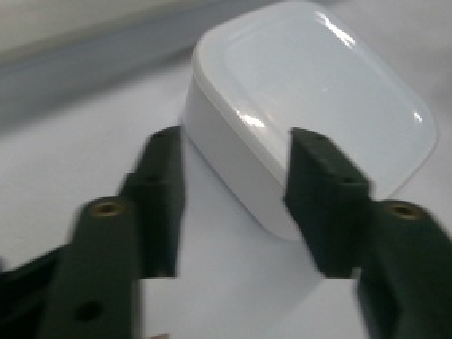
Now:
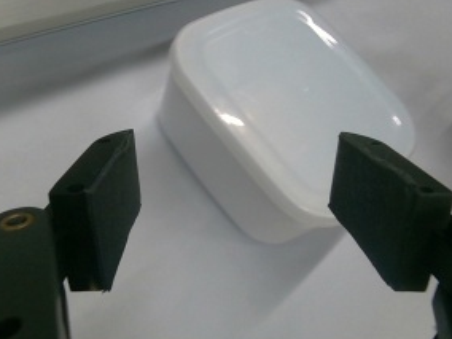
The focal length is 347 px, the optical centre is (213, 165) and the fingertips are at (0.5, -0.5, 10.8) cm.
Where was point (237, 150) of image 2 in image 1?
[259, 149]
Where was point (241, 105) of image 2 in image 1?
[261, 106]
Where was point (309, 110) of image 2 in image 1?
[328, 109]
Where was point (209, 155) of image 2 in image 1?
[231, 155]
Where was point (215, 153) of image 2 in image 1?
[237, 153]
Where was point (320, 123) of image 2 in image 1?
[338, 121]
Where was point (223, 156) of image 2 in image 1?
[245, 156]
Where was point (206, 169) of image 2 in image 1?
[228, 169]
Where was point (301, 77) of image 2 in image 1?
[320, 77]
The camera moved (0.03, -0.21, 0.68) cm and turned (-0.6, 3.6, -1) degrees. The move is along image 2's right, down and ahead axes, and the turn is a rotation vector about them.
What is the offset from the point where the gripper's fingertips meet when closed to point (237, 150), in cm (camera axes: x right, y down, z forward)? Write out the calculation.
In image 1: (259, 149)
Lens distortion: small
With the camera's turn undone = (259, 149) rotated by (0.6, -3.6, 1) degrees = (237, 146)
Shift in y = 146 − 150 = -4 px, too small to triangulate
Estimated depth ≈ 15.7 cm
Right of the camera = (x − centre x) × depth ÷ focal length = (237 − 213) × 15.7 ÷ 347 = 1.1 cm
Down from the camera = (y − centre y) × depth ÷ focal length = (150 − 165) × 15.7 ÷ 347 = -0.7 cm
From the fingertips = (right, down, depth) − fingertips = (1.1, -0.7, 15.7) − (0.5, -0.5, 10.8) = (0.6, -0.2, 4.9) cm
Would the fingertips close on that exact spot? no
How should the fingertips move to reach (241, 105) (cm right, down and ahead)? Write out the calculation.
In image 1: (261, 106)
Lens distortion: small
With the camera's turn undone = (261, 106) rotated by (0.6, -3.6, 1) degrees = (240, 103)
Shift in y = 103 − 105 = -2 px, too small to triangulate
Estimated depth ≈ 16.2 cm
Right of the camera = (x − centre x) × depth ÷ focal length = (241 − 213) × 16.2 ÷ 347 = 1.3 cm
Down from the camera = (y − centre y) × depth ÷ focal length = (105 − 165) × 16.2 ÷ 347 = -2.8 cm
From the fingertips = (right, down, depth) − fingertips = (1.3, -2.8, 16.2) − (0.5, -0.5, 10.8) = (0.8, -2.3, 5.4) cm
Would the fingertips close on that exact spot? no
